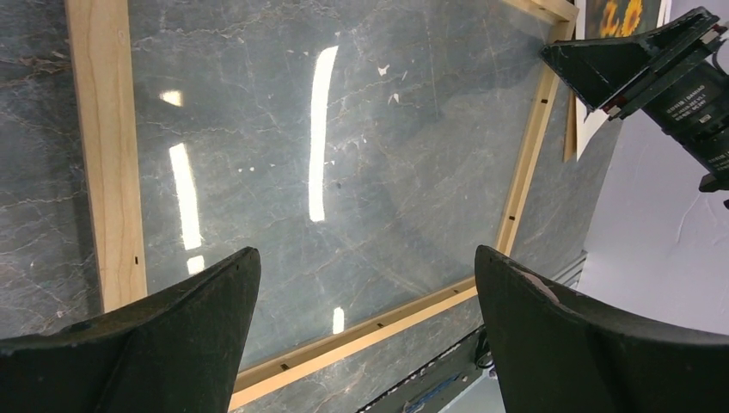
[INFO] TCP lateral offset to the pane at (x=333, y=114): 2.3 cm left.
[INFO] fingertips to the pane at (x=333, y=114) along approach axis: 12.8 cm.
